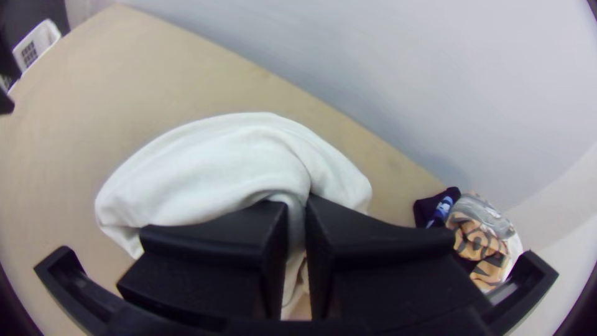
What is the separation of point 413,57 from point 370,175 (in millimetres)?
218

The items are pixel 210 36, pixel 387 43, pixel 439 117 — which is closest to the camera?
pixel 387 43

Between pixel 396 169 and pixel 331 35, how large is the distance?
27.2 cm

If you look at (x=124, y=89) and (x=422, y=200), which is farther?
(x=422, y=200)

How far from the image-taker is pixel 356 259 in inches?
1.47

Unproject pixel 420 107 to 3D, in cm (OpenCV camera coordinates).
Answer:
(24.2, -6.9, 37.2)

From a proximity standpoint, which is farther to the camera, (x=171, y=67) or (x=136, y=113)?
(x=171, y=67)

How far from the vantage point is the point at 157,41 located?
0.34 meters

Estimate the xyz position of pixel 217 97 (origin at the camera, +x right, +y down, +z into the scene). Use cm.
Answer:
(-12.9, -7.2, 31.8)

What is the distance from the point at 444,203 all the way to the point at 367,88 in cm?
26.3

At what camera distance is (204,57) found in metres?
0.36

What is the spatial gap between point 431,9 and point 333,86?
0.797 ft

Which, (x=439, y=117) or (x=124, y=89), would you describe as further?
(x=439, y=117)

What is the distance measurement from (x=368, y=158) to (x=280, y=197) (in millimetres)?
303

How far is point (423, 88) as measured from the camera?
34.2 centimetres

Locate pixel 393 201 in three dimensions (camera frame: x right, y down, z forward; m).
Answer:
(0.161, 0.100, 0.330)

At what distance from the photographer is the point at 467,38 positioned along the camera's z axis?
0.783 ft

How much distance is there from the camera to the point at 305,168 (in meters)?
0.10

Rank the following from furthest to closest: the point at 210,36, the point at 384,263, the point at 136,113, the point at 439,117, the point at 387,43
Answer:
the point at 210,36
the point at 439,117
the point at 387,43
the point at 136,113
the point at 384,263

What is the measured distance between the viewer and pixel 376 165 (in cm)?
35.9

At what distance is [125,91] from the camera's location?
10.14 inches

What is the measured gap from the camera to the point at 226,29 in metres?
0.39

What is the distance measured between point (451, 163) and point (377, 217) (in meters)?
0.29
